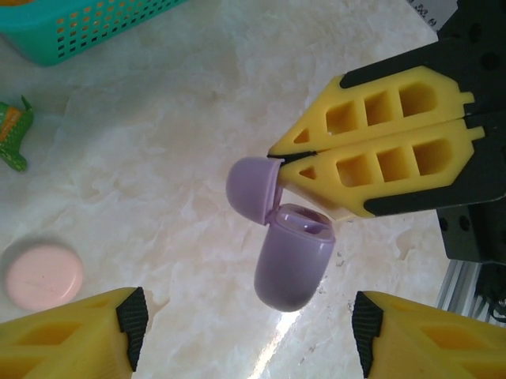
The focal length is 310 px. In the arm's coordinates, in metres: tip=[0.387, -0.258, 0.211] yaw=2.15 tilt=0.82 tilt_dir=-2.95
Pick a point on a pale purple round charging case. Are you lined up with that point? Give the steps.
Pale purple round charging case: at (299, 242)
Where the gripper would land, going straight down: (163, 291)
Offset right in the image ≈ 0.008 m
Offset up in the image ≈ 0.018 m
Image right, in the arm's axes = (cos(yaw), sin(yaw)) = (cos(2.15), sin(2.15)) = (-0.547, 0.837)
Image up, in the arm's axes = (-sin(yaw), cos(yaw)) = (-0.837, -0.547)
Move = offset right * image right + offset up * image up = 0.008 * (-0.547, 0.837) + 0.018 * (-0.837, -0.547) = (-0.019, -0.003) m
Target = tip + move = (0.387, -0.258) + (-0.019, -0.003) = (0.368, -0.261) m
Length of the move = sqrt((-0.019)^2 + (-0.003)^2) = 0.019 m
Lined up (within 0.02 m)? 0.019 < 0.02, so yes
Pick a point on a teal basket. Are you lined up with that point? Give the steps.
Teal basket: at (50, 31)
Where the gripper would land, going straight down: (163, 291)
Offset right in the image ≈ -0.101 m
Offset up in the image ≈ 0.174 m
Image right, in the arm's axes = (cos(yaw), sin(yaw)) = (cos(2.15), sin(2.15)) = (-0.547, 0.837)
Image up, in the arm's axes = (-sin(yaw), cos(yaw)) = (-0.837, -0.547)
Move = offset right * image right + offset up * image up = -0.101 * (-0.547, 0.837) + 0.174 * (-0.837, -0.547) = (-0.090, -0.180) m
Target = tip + move = (0.387, -0.258) + (-0.090, -0.180) = (0.297, -0.438) m
Length of the move = sqrt((-0.090)^2 + (-0.180)^2) = 0.201 m
Lined up (within 0.02 m)? 0.201 >= 0.02, so no
